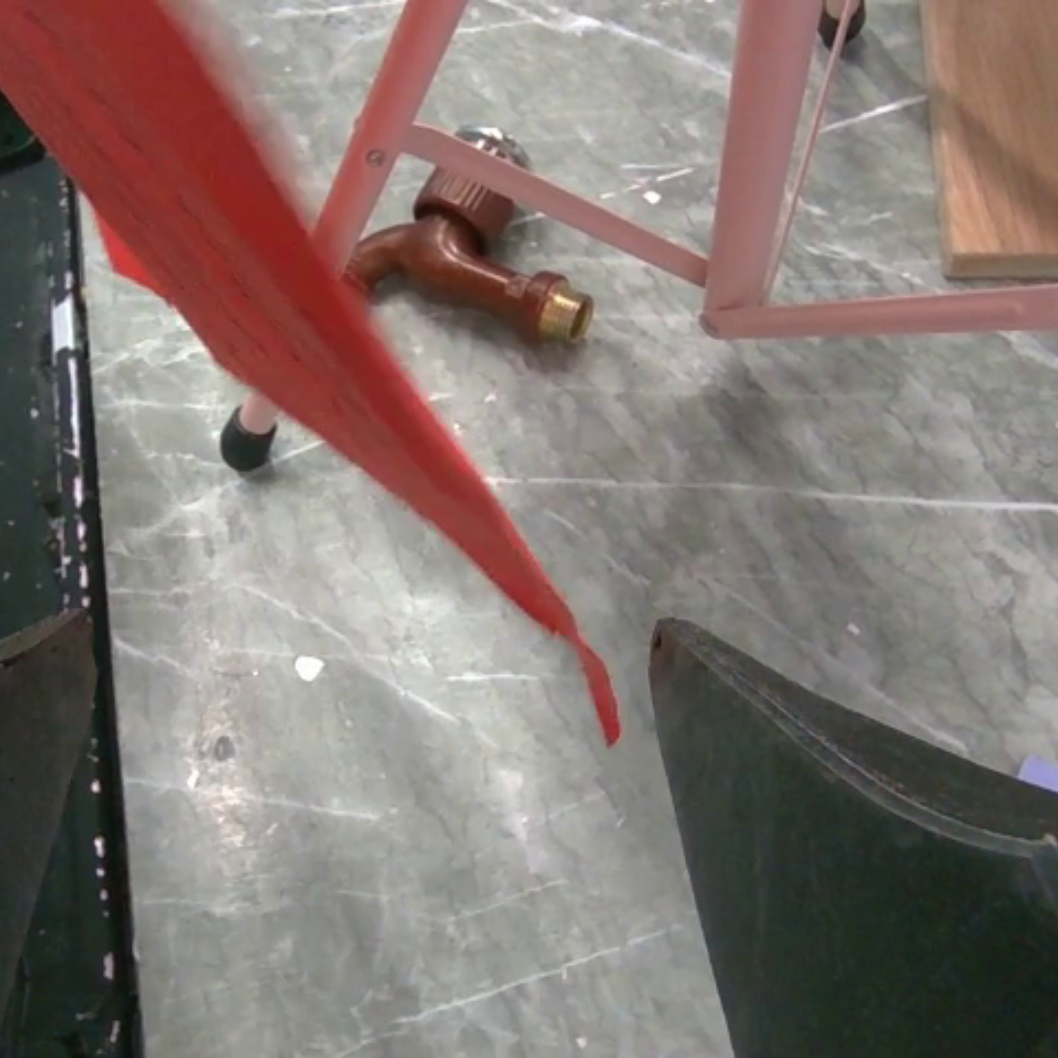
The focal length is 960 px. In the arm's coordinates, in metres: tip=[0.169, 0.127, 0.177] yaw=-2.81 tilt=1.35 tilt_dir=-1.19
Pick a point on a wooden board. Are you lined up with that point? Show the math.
Wooden board: at (1023, 89)
Going straight down, the gripper lands at: (495, 834)
Gap right in the image ~ 0.225 m
Gap up in the image ~ 0.278 m
Image right, in the arm's axes = (cos(yaw), sin(yaw)) = (cos(-2.81), sin(-2.81)) = (-0.946, -0.326)
Image up, in the arm's axes = (-sin(yaw), cos(yaw)) = (0.326, -0.946)
Move = gap right * image right + gap up * image up = 0.225 * (-0.946, -0.326) + 0.278 * (0.326, -0.946) = (-0.122, -0.336) m
Goal = tip + move = (0.169, 0.127) + (-0.122, -0.336) = (0.047, -0.209) m
Length of the move = sqrt((-0.122)**2 + (-0.336)**2) = 0.357 m
Lined up (within 0.02 m)? 0.357 >= 0.02, so no
